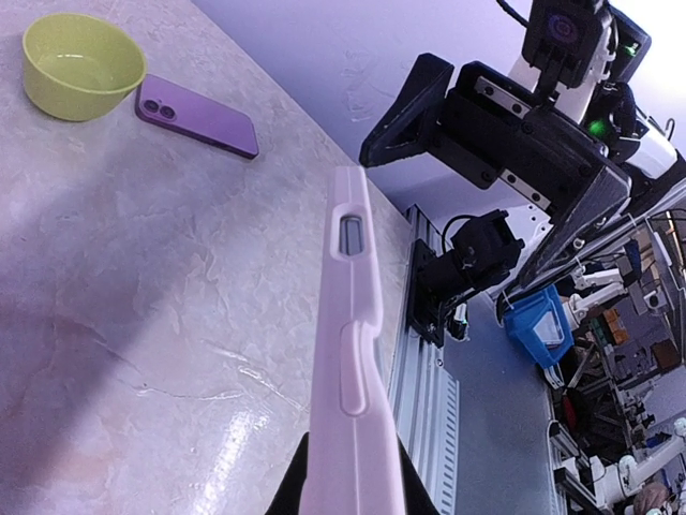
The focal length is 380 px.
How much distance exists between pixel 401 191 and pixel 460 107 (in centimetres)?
50.6

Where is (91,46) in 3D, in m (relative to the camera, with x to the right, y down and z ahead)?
(-0.224, -0.187, 0.247)

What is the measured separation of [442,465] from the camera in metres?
0.358

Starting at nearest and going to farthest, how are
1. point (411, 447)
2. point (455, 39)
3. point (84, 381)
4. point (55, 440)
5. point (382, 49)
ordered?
1. point (55, 440)
2. point (84, 381)
3. point (411, 447)
4. point (455, 39)
5. point (382, 49)

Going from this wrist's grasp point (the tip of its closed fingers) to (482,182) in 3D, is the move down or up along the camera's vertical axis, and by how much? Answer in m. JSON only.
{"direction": "up", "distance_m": 0.098}

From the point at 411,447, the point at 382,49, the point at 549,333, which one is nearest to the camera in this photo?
the point at 411,447

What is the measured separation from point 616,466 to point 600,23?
1057 mm

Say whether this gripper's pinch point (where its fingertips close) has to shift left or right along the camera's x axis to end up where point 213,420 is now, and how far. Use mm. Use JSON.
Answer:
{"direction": "left", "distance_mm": 85}

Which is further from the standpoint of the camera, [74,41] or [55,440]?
[74,41]

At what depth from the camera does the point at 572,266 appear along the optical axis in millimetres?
685

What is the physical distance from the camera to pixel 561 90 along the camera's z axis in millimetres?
173

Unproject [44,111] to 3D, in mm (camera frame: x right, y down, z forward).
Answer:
(-225, -110, 206)

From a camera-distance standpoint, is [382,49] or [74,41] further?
[382,49]

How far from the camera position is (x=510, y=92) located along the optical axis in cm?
19.3

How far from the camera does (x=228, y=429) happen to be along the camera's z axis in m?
0.222

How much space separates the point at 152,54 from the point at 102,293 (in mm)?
307

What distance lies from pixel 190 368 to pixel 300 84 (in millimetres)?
551

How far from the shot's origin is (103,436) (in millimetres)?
160

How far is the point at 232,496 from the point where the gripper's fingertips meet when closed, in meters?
0.157

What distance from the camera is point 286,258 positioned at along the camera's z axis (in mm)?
358

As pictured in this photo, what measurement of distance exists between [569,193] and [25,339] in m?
0.315

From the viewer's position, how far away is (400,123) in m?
0.182

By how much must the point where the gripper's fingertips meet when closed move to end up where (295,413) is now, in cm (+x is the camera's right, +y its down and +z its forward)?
(-3.8, 6.7, 17.4)

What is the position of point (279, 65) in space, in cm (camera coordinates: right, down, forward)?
(-11.6, -34.1, 60.9)

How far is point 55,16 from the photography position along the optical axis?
0.199 metres

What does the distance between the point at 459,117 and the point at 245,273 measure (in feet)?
0.670

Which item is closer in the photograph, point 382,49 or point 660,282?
point 382,49
